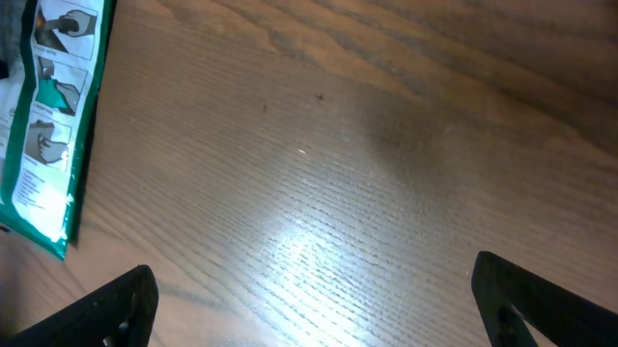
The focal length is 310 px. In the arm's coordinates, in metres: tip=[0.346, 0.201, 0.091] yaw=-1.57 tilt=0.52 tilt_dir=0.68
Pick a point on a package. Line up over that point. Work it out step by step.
Package: at (50, 86)
Where the gripper would land: (363, 224)
Offset right in the image: about -0.254 m
Offset up in the image: about 0.100 m
Image right, in the arm's axes = (cos(yaw), sin(yaw)) = (cos(-1.57), sin(-1.57)) = (0.001, -1.000)
Image up, in the arm's axes = (-sin(yaw), cos(yaw)) = (1.000, 0.001)
Move = offset right * image right + offset up * image up = -0.254 * (0.001, -1.000) + 0.100 * (1.000, 0.001) = (0.100, 0.254) m
Target = tip + move = (0.346, 0.201) + (0.100, 0.254) = (0.446, 0.455) m
Length of the move = sqrt(0.100^2 + 0.254^2) = 0.273 m
Already lined up (within 0.02 m)? 0.273 >= 0.02, so no
